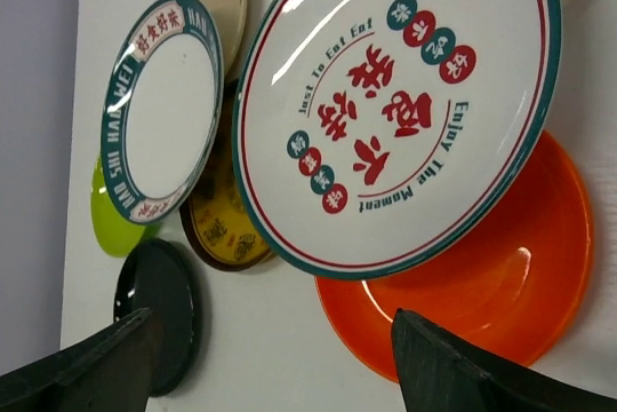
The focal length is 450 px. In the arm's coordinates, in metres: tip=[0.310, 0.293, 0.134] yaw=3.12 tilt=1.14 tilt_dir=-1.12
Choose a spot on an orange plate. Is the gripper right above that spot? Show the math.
Orange plate: at (483, 282)
Spot straight below the gripper: (446, 310)
Gap right in the image ≈ 0.020 m
Gap up in the image ≈ 0.014 m
Image right, in the arm's axes = (cos(yaw), sin(yaw)) = (cos(3.12), sin(3.12)) = (-1.000, 0.022)
Image up, in the arm's axes = (-sin(yaw), cos(yaw)) = (-0.022, -1.000)
Move = gap right × image right + gap up × image up = 0.020 × (-1.000, 0.022) + 0.014 × (-0.022, -1.000) = (-0.020, -0.014) m
New position = tip + move = (0.310, 0.293) + (-0.020, -0.014) = (0.290, 0.279) m
Distance to move = √((-0.020)² + (-0.014)²) = 0.024 m
Lined up (within 0.02 m)? 0.024 ≥ 0.02, so no
